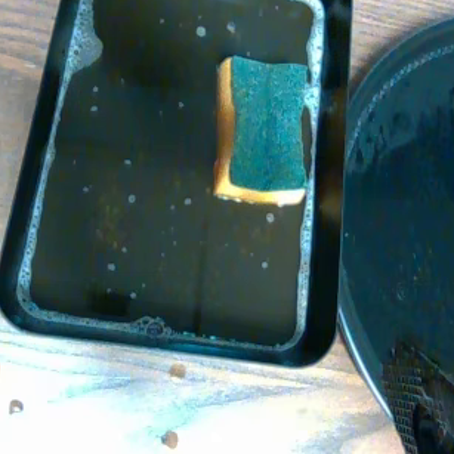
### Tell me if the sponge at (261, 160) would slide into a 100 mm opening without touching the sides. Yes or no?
yes

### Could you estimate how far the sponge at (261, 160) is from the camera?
I'd estimate 29.6 cm.

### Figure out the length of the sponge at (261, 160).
Estimated 9.0 cm.

